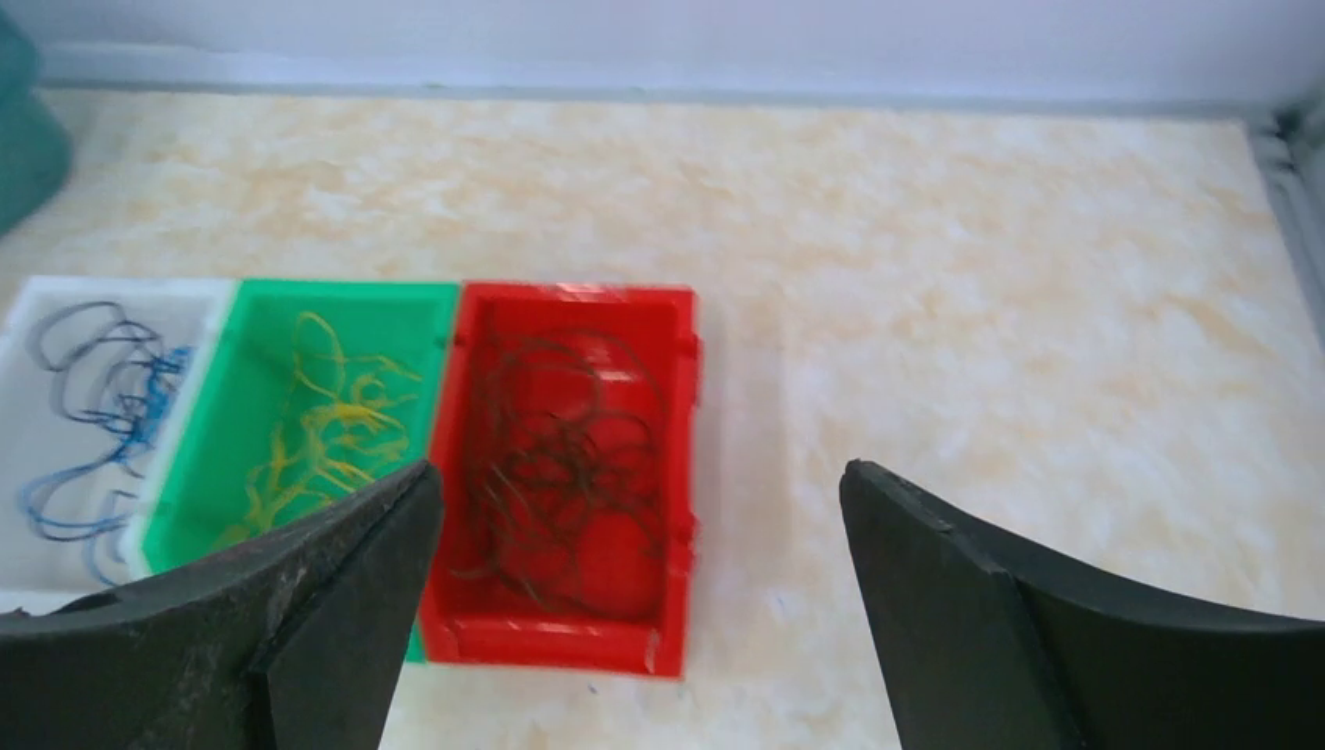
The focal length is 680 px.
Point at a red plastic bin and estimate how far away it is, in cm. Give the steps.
Position in the image: (558, 582)
Endpoints: (551, 667), (574, 286)
Span in the image = √((574 - 551)² + (667 - 286)²) = 382 px
Physical span ≈ 18.1 cm
Depth = focal length × physical span / span in the image = 680 × 18.1 / 382 = 32.2 cm
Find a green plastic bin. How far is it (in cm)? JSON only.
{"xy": [246, 485], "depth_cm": 34.4}
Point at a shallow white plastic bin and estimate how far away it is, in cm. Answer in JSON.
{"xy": [108, 339], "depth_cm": 37.6}
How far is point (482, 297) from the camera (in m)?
0.34
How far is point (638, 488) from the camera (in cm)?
37.3
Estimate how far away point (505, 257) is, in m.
0.45
